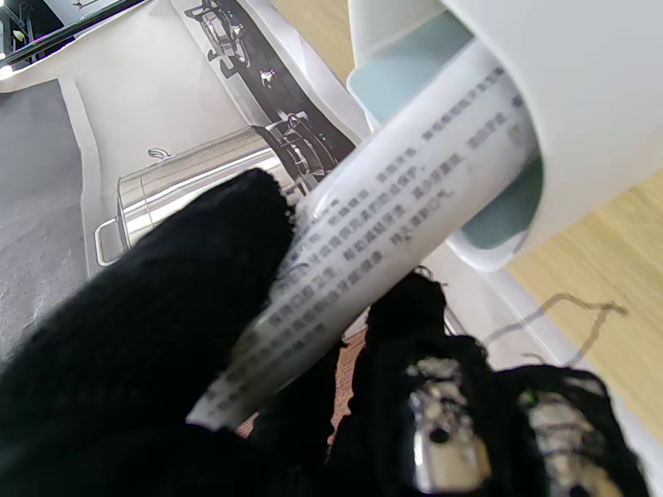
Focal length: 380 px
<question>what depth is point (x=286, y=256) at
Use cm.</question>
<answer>around 9.0 cm</answer>
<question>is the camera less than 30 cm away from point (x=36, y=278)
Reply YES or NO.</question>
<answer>NO</answer>
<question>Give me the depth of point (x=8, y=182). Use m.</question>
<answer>around 0.669 m</answer>
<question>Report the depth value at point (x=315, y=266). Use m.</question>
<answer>around 0.089 m</answer>
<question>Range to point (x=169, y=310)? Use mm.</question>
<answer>around 67 mm</answer>
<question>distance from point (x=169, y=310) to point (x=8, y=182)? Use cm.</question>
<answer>around 79.9 cm</answer>
